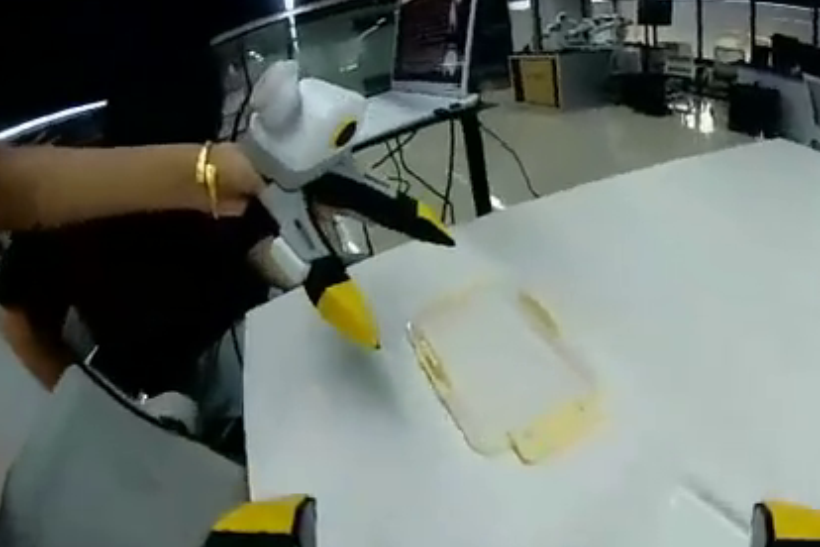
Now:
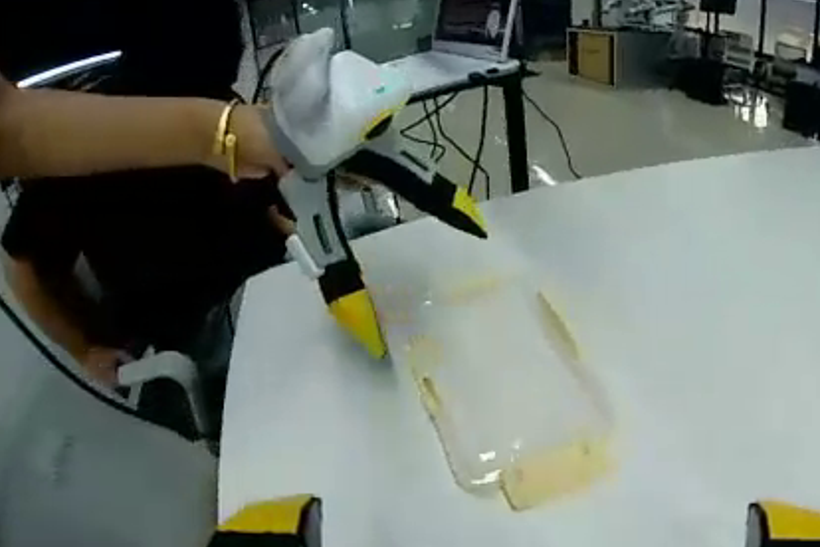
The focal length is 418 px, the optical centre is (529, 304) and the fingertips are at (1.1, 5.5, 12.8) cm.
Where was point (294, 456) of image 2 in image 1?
[318, 453]
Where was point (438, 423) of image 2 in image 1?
[449, 404]
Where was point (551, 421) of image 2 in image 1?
[546, 390]
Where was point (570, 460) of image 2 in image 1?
[567, 418]
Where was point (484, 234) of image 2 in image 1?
[453, 242]
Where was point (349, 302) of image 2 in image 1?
[336, 291]
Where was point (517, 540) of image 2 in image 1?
[531, 485]
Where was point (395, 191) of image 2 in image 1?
[364, 217]
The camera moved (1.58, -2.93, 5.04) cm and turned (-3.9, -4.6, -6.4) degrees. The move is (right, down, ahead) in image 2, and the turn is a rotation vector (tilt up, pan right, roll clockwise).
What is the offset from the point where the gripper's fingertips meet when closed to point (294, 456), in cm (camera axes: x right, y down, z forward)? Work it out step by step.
Match in image 1: (318, 453)
Lens distortion: too large to triangulate
Depth ≈ 23.5 cm
Right of the camera ≈ -15.8 cm
Down from the camera ≈ 10.2 cm
From the fingertips = (right, down, depth) − fingertips = (-15.8, 10.2, 23.5) − (1.1, 5.5, 12.8) = (-16.9, 4.7, 10.7) cm
Between the fingers? no
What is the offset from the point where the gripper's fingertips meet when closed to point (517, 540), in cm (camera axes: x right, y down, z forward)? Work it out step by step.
Match in image 1: (531, 485)
Lens distortion: too large to triangulate
Depth ≈ 19.7 cm
Right of the camera ≈ -0.6 cm
Down from the camera ≈ 12.5 cm
From the fingertips = (right, down, depth) − fingertips = (-0.6, 12.5, 19.7) − (1.1, 5.5, 12.8) = (-1.7, 7.0, 6.9) cm
Between the fingers? no
